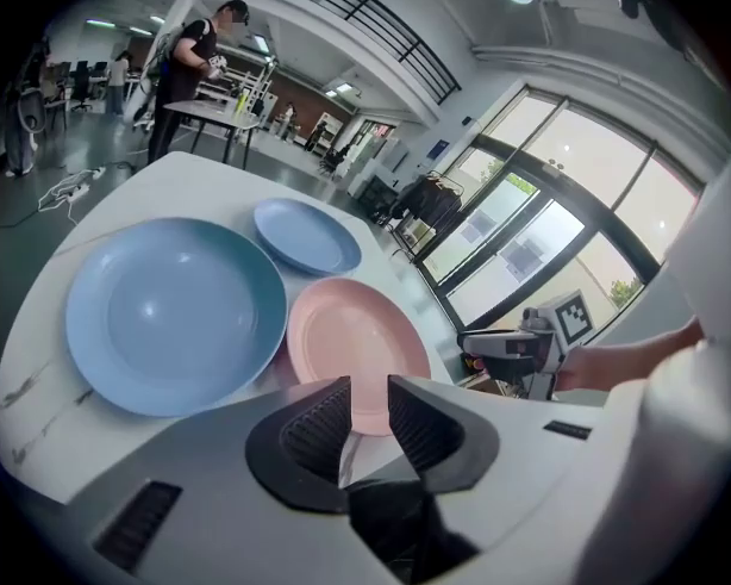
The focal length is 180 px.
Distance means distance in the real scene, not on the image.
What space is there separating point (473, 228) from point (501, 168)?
114.4 cm

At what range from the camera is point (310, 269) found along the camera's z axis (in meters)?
0.296

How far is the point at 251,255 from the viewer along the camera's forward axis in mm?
234

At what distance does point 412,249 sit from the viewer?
3.386 meters

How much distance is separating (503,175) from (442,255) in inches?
66.69

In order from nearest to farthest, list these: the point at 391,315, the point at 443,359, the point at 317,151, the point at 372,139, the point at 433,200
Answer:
the point at 391,315
the point at 443,359
the point at 433,200
the point at 372,139
the point at 317,151

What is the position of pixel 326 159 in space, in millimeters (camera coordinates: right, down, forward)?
(-1244, -4267, 4916)

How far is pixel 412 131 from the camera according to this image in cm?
337.1

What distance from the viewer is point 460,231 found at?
2.707 m

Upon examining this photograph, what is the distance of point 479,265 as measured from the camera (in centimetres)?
240.2

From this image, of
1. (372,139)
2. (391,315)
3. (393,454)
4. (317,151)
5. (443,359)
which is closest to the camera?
(393,454)

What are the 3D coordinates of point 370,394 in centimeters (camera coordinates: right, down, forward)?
(0.8, 14.9, 24.2)

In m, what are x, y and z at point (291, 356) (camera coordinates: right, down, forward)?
(-0.079, 0.068, 0.178)

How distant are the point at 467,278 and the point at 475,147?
2560 mm

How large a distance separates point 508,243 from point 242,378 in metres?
3.030

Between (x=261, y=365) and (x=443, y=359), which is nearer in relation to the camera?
(x=261, y=365)

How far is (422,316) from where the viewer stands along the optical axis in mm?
2237

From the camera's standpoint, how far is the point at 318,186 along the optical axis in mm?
3111

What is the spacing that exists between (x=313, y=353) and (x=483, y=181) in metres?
3.651

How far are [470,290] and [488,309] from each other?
39.4 cm

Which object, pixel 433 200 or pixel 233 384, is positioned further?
pixel 433 200

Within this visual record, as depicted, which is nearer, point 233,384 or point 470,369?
point 233,384

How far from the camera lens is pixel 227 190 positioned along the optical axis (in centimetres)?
32.8
